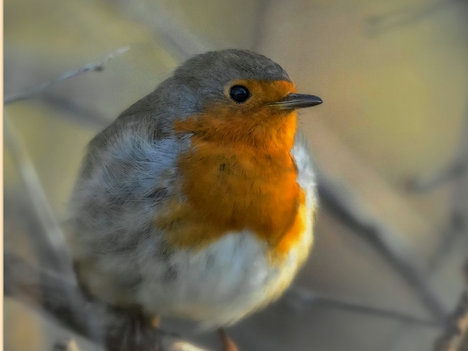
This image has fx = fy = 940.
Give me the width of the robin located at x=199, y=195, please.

8.0 cm

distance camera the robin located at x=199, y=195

30.5 cm

